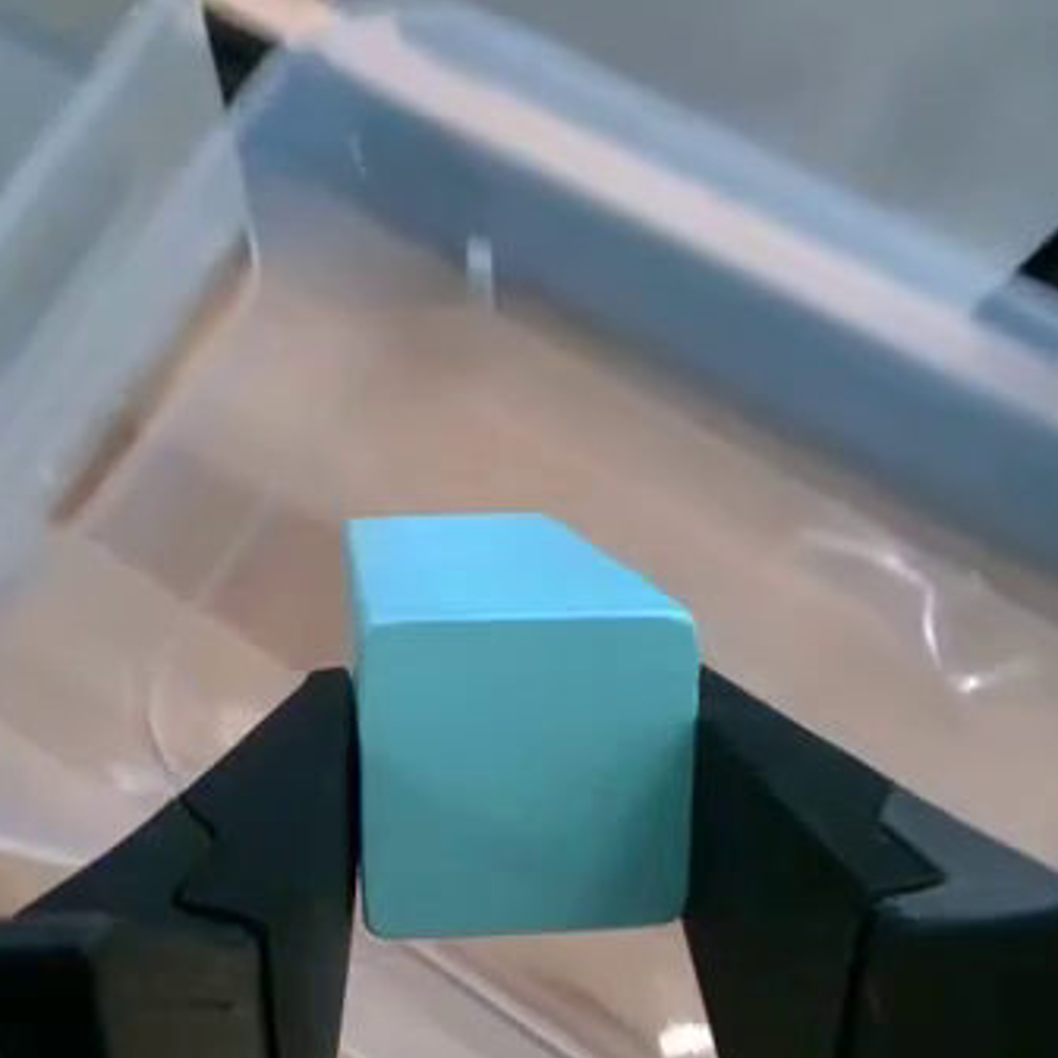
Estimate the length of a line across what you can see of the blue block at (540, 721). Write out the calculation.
True size ≈ 2.9 cm
Edges: (359, 730), (695, 715)
Size in pixels = √((695 − 359)² + (730 − 715)²) = 336 px
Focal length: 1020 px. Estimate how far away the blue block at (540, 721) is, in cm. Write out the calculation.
Distance from the camera = focal length × true size ÷ size in pixels = 1020 × 2.9 ÷ 336 = 8.8 cm
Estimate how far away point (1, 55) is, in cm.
26.3
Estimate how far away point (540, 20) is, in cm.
24.9
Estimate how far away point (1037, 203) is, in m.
0.224
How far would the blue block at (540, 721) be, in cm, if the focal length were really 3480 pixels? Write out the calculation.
Distance from the camera = focal length × true size ÷ size in pixels = 3480 × 2.9 ÷ 336 = 30.0 cm
